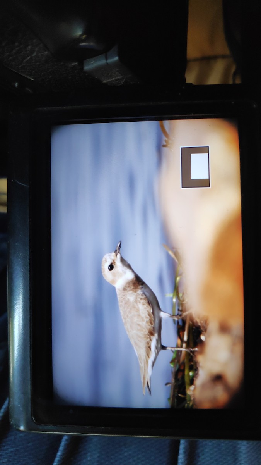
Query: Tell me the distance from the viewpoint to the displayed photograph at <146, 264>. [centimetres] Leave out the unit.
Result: 11.0
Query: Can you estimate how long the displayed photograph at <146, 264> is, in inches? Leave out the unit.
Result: 2.5
